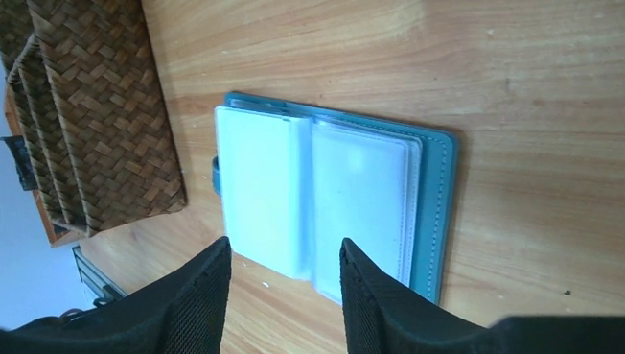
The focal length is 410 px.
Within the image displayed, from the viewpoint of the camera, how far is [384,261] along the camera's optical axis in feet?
0.621

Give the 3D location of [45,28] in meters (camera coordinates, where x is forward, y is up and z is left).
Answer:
(0.281, 0.103, 0.185)

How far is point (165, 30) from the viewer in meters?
0.309

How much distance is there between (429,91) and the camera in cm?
16.4

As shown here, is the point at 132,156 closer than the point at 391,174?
No

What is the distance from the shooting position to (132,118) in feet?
1.054

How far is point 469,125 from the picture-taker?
6.11 inches

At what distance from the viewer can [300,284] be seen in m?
0.261

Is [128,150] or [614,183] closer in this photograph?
[614,183]

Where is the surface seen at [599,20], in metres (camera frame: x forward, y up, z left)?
(0.120, 0.044, -0.082)

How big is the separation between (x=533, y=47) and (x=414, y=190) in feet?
0.216

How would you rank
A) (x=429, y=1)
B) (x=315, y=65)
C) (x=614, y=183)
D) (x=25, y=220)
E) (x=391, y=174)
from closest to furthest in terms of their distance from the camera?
(x=614, y=183), (x=429, y=1), (x=391, y=174), (x=315, y=65), (x=25, y=220)

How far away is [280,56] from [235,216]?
0.337ft

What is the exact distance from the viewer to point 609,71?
0.397 ft

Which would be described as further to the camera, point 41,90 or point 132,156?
point 41,90

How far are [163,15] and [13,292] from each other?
721mm

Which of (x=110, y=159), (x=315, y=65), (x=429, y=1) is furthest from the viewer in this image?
(x=110, y=159)

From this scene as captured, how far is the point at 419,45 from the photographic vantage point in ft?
0.532

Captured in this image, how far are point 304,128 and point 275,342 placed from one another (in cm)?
17.9

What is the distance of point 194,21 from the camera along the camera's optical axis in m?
0.276

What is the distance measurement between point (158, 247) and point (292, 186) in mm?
283

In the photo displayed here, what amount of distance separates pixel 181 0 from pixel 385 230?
212 millimetres

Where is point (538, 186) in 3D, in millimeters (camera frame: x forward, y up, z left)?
(142, -3, -77)
